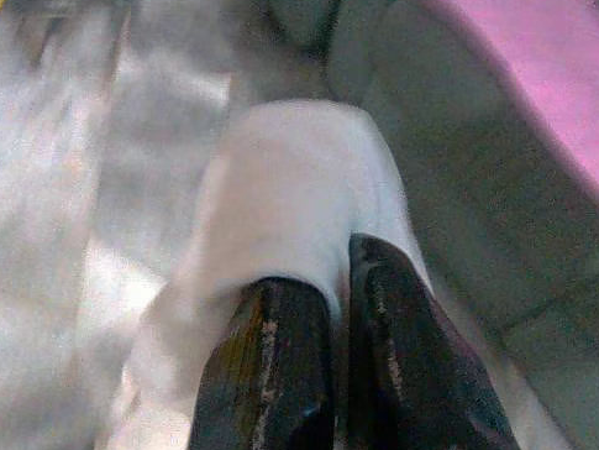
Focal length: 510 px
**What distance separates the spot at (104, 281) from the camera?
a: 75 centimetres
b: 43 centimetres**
a

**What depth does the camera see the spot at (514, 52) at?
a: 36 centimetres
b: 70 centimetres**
b

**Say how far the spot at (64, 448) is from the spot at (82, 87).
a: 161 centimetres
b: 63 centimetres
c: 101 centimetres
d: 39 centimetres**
b

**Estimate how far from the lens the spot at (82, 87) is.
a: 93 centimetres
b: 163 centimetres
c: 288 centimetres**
a

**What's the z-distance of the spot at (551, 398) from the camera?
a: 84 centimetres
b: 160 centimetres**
a

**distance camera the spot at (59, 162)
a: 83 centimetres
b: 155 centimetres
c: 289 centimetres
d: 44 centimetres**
a

